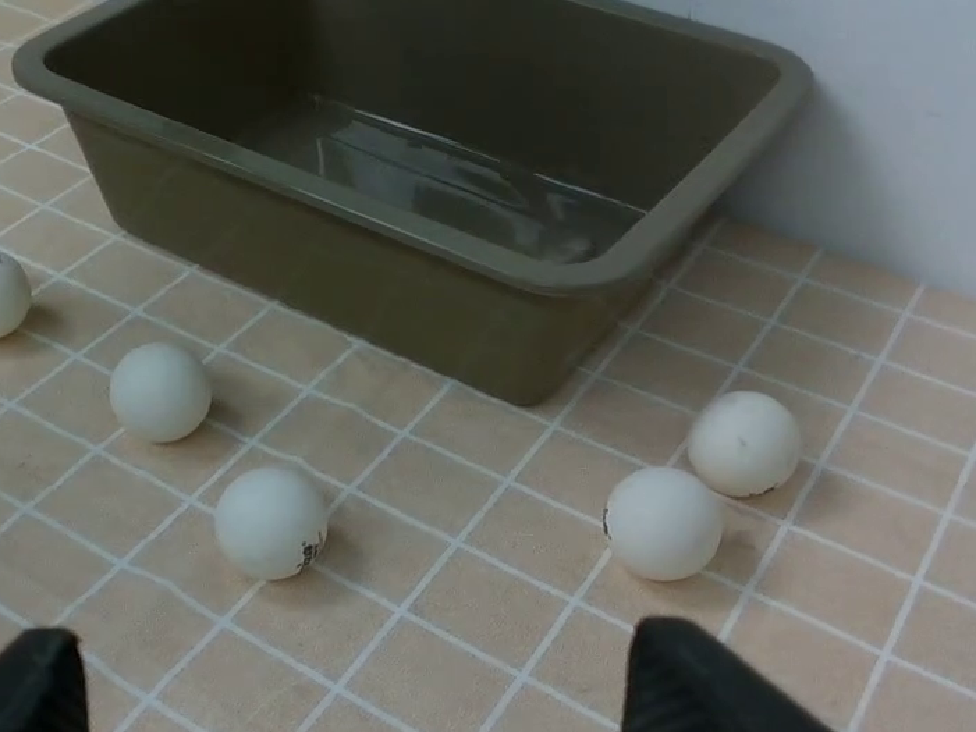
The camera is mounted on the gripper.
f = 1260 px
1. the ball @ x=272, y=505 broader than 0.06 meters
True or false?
False
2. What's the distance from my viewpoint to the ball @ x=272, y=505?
0.432 meters
